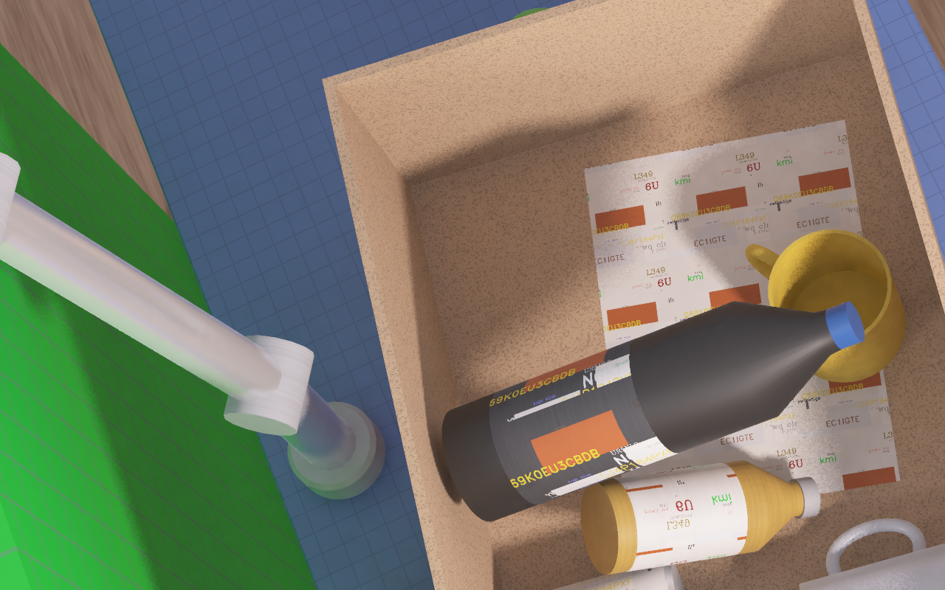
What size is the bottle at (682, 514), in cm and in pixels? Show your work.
Actual size ≈ 18.1 cm
Opposite edges: (582, 530), (819, 494)
Size in pixels = √((819 - 582)² + (530 - 494)²) = 240 px
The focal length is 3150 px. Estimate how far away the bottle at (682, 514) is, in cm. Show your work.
Depth = focal length · actual size / size in pixels = 3150 · 18.1 / 240 = 237.6 cm
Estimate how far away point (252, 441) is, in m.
3.146
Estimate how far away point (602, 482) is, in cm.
229.6
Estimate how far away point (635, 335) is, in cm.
245.7
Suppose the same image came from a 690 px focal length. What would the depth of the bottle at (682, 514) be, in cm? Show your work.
Depth = focal length · actual size / size in pixels = 690 · 18.1 / 240 = 52.0 cm
